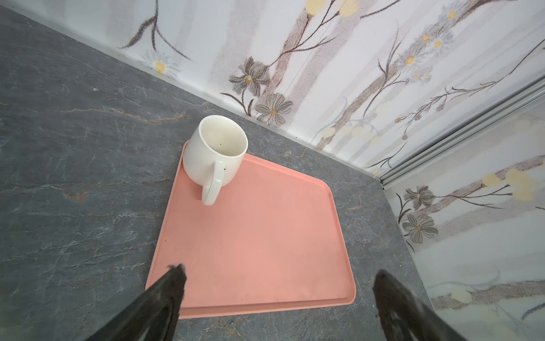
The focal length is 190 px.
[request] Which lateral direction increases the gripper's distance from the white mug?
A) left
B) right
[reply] B) right
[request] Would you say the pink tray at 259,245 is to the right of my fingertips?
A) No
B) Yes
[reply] A) No
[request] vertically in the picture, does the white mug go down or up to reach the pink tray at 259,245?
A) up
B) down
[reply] B) down
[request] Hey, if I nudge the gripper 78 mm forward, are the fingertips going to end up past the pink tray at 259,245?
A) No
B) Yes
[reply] A) No
